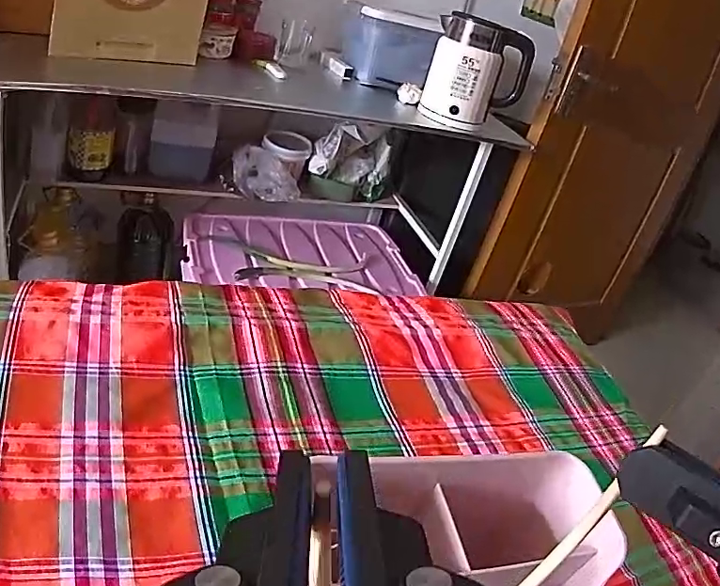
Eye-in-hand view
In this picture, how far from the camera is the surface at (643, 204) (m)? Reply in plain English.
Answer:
Looking through the camera, the surface at (643, 204) is about 1.67 metres away.
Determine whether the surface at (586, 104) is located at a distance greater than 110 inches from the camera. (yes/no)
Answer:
no
